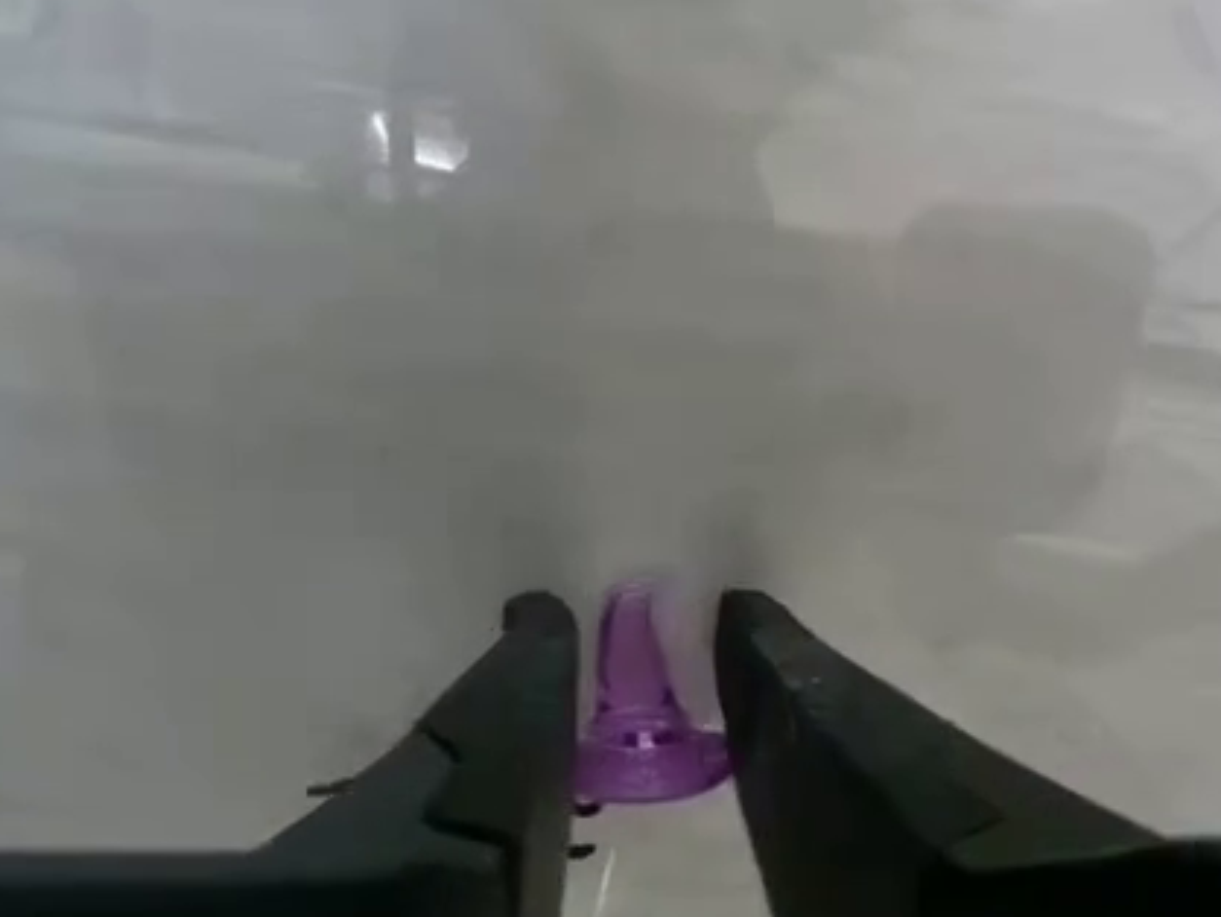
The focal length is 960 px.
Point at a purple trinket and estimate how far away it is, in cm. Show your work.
Pixel: (635, 725)
Endpoints: (626, 584), (656, 801)
Apparent size = sqrt((656 - 626)^2 + (801 - 584)^2) = 219 px
Real size ≈ 2.6 cm
Depth = focal length * real size / apparent size = 960 * 2.6 / 219 = 11.4 cm
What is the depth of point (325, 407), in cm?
10.2
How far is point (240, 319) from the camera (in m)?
0.096
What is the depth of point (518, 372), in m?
0.102
